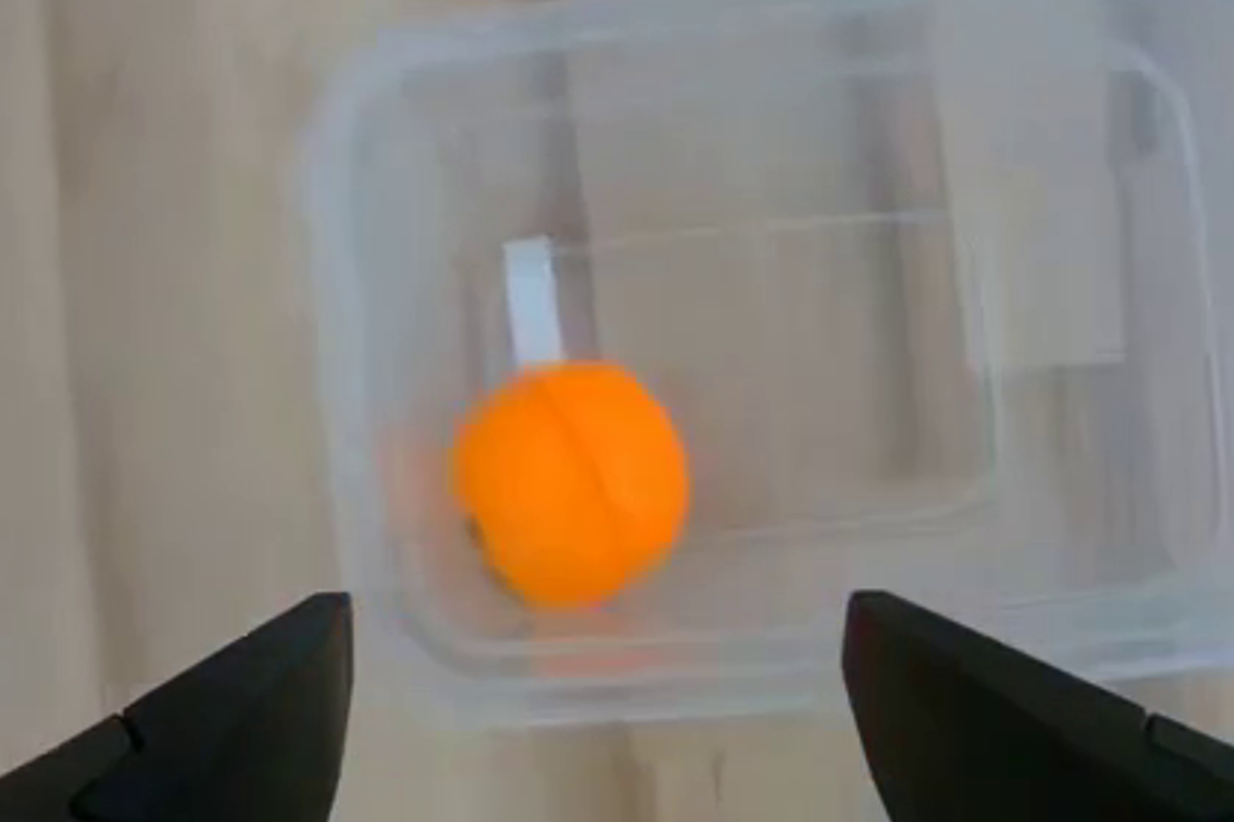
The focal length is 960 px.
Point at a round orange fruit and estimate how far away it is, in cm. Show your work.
Position in the image: (566, 484)
Endpoints: (522, 376), (626, 584)
Apparent size = sqrt((626 - 522)**2 + (584 - 376)**2) = 233 px
True size ~ 5.0 cm
Depth = focal length * true size / apparent size = 960 * 5.0 / 233 = 20.6 cm
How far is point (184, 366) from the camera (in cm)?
25.3
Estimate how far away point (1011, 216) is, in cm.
24.3
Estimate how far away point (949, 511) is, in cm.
24.3
